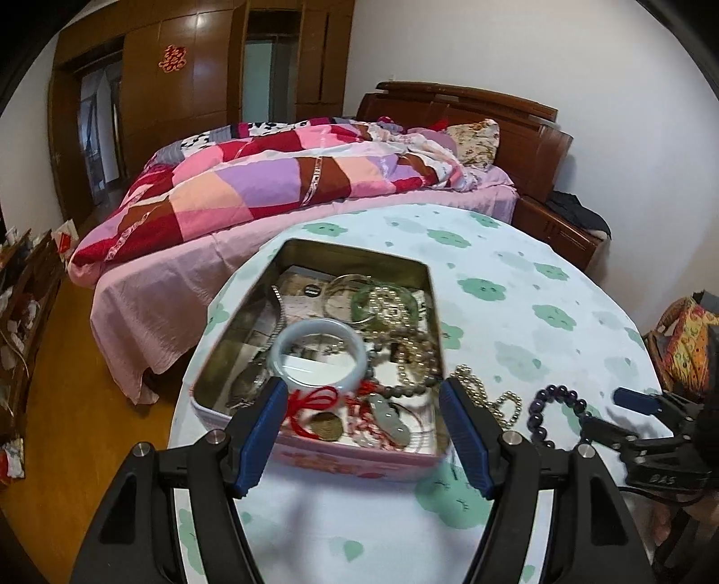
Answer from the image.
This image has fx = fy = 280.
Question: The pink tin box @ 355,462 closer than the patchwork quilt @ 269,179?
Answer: yes

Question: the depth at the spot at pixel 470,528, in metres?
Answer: Its depth is about 0.123 m.

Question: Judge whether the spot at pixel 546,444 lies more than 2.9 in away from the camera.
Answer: yes

